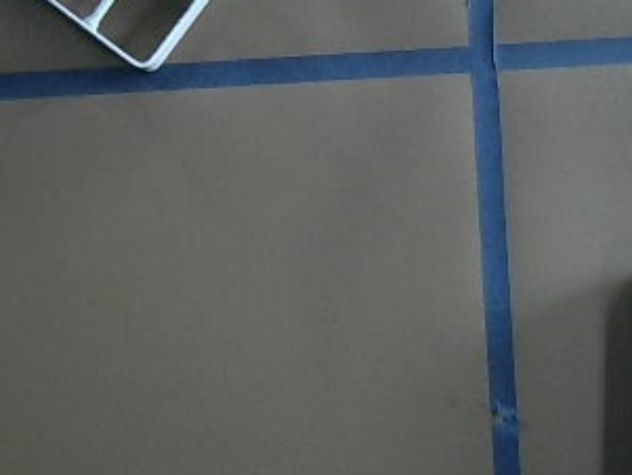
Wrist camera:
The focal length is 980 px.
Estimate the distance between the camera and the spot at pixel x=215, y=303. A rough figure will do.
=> Around 358 millimeters.
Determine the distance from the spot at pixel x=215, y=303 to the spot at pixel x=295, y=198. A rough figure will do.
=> Around 48 millimeters.
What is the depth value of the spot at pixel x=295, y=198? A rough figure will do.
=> Around 357 millimeters.
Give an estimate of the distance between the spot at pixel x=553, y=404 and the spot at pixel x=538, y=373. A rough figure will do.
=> Around 13 millimeters.
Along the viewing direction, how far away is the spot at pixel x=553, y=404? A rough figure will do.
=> Around 363 millimeters.
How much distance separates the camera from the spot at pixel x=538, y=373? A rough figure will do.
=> Around 362 millimeters.
